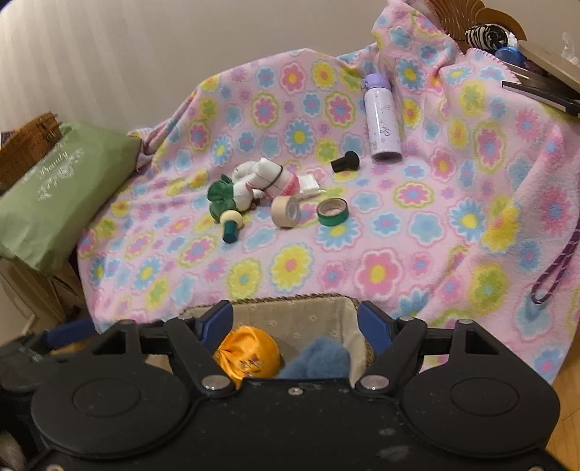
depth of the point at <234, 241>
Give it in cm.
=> In this image, the depth of the point at <234, 241> is roughly 43.0 cm.
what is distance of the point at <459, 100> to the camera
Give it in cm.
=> The estimated depth of the point at <459, 100> from the camera is 31.6 cm.
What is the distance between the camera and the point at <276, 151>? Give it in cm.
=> The point at <276, 151> appears at a camera distance of 57.4 cm.
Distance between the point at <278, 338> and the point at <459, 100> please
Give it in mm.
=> As the crow flies, the point at <278, 338> to the point at <459, 100> is 428 mm.
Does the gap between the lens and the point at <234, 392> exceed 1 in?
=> yes
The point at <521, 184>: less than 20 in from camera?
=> yes
